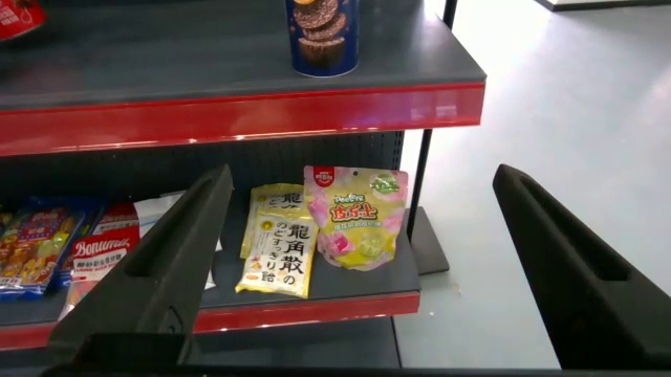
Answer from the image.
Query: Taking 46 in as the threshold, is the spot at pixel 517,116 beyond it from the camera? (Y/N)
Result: Y
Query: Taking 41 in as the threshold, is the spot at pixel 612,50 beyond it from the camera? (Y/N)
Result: Y
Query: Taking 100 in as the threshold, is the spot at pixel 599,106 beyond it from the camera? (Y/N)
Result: N
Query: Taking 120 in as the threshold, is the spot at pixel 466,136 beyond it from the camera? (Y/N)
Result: N
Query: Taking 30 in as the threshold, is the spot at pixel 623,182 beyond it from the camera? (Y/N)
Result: Y
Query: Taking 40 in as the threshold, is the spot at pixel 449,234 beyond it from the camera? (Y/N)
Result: Y
